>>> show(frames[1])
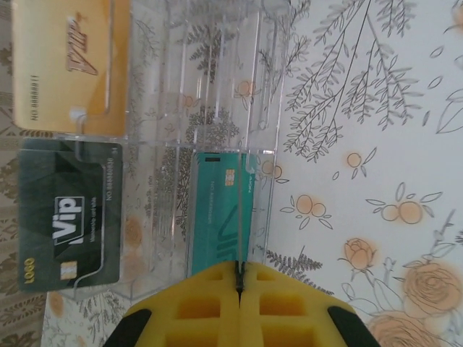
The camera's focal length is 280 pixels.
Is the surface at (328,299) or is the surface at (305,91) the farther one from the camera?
The surface at (305,91)
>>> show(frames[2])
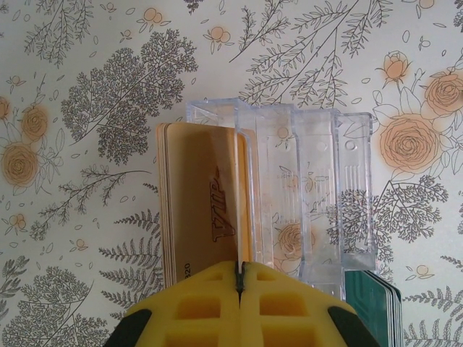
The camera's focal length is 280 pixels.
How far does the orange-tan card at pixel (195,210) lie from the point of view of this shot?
10.6 centimetres
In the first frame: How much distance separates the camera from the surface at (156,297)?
6.9 centimetres
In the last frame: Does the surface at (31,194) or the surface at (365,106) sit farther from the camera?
The surface at (31,194)
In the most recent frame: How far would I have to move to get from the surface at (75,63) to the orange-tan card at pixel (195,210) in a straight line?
21.5 centimetres
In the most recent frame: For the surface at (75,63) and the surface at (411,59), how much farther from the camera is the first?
4.7 centimetres
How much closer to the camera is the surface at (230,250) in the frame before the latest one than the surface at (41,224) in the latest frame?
5.8 centimetres
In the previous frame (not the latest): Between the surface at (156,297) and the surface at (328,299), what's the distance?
4.2 centimetres
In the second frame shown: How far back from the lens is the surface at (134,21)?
23.3 centimetres
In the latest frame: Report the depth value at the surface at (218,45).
22.1 centimetres
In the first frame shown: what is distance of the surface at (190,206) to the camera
17.2 centimetres
